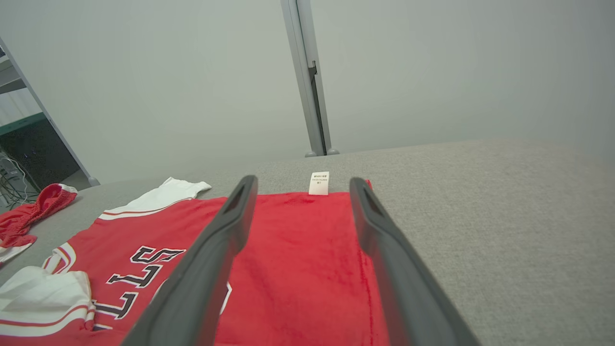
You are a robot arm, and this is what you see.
The image puts the jersey at pixel (x=298, y=259) at a depth of 22 centimeters.
The image puts point (x=258, y=25) at a depth of 58 centimeters.
The image puts point (x=181, y=228) at a depth of 29 centimeters.
The image puts point (x=468, y=293) at a depth of 17 centimeters.
The image puts point (x=185, y=122) at a depth of 76 centimeters.
The image puts point (x=502, y=224) at a depth of 22 centimeters.
